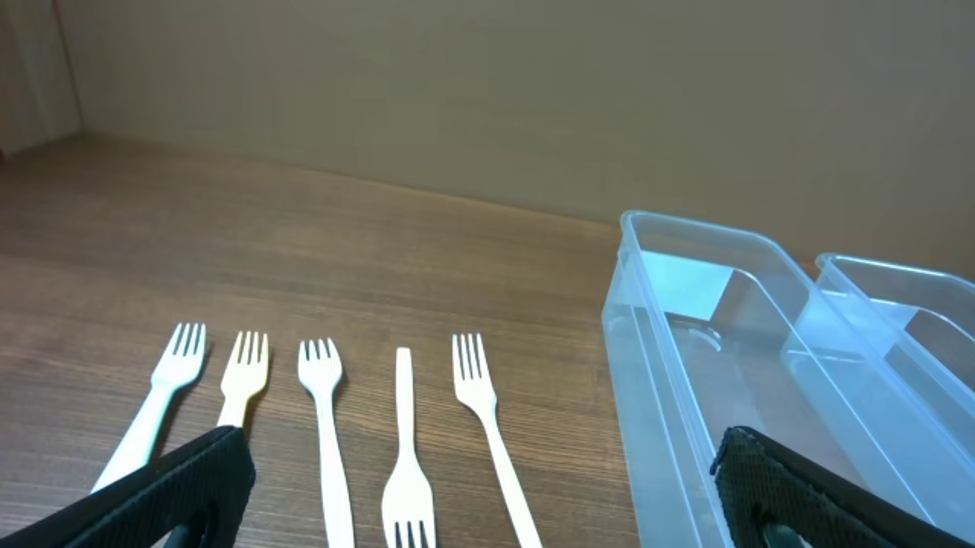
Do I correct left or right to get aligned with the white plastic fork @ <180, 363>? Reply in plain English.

The side of the gripper that the white plastic fork @ <180, 363> is on is the left.

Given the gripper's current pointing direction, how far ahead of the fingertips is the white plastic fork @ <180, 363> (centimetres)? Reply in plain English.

The forward distance from the fingertips along the approach axis to the white plastic fork @ <180, 363> is 18.8 centimetres.

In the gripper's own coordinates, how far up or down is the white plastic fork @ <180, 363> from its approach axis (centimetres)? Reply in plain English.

The up/down offset of the white plastic fork @ <180, 363> from the tool axis, in the gripper frame, is 11.8 centimetres down.

